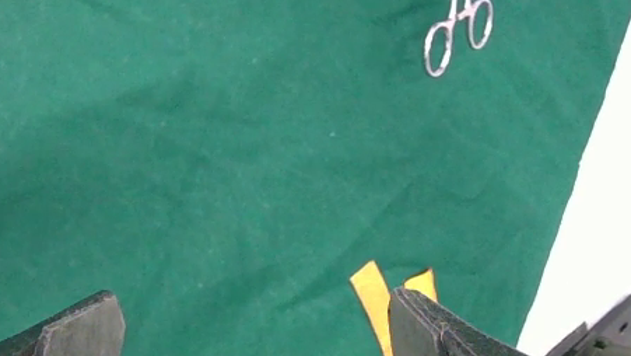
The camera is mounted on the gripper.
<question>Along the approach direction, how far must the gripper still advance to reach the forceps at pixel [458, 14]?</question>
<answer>24.1 cm more.</answer>
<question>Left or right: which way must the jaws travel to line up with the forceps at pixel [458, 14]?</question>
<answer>Looks like right.</answer>
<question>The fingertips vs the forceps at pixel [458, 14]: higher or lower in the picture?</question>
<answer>The fingertips are lower in the picture.</answer>
